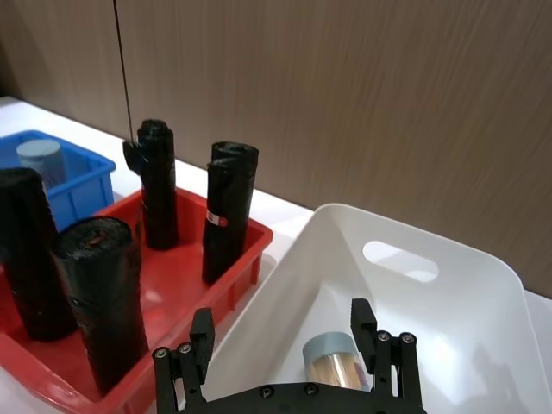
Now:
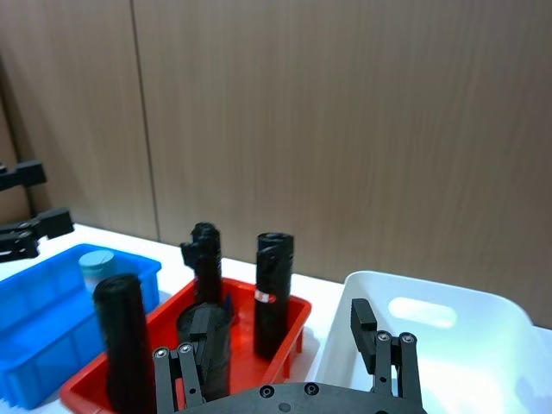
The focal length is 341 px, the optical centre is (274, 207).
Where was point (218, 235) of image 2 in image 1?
[171, 136]
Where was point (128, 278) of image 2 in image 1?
[25, 173]
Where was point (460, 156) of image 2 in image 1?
[495, 76]
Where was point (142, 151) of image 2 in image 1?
[111, 28]
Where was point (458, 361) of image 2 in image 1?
[428, 319]
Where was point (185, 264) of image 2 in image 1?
[129, 168]
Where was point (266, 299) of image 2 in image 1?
[216, 221]
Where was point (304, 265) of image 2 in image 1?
[285, 188]
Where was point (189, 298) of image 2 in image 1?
[136, 209]
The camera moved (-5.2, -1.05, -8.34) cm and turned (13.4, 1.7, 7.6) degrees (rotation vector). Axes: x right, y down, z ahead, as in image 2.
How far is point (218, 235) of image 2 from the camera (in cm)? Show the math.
Same point in image 1: (171, 136)
Lens distortion: small
With the camera's turn undone = (171, 136) rotated by (-13.4, -1.7, -7.6) degrees = (158, 231)
Disparity in x = 158 - 218 = -60 px
Pixels from centre = 158 - 274 = -116 px
Depth = (focal length · move right - pixels from centre · move ahead) / disparity = (341 · (-5.2) - (-116) · (-8.34)) / (-60) = (-1773.2 - 967.44) / (-60) = -2740.64 / (-60) = 45.7 cm
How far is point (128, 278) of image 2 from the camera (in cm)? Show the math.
Same point in image 1: (25, 173)
Lens distortion: small
With the camera's turn undone = (25, 173) rotated by (-13.4, -1.7, -7.6) degrees = (8, 288)
Disparity in x = 8 - 128 = -120 px
Pixels from centre = 8 - 274 = -266 px
Depth = (focal length · move right - pixels from centre · move ahead) / disparity = (341 · (-5.2) - (-266) · (-8.34)) / (-120) = (-1773.2 - 2218.44) / (-120) = -3991.64 / (-120) = 33.3 cm
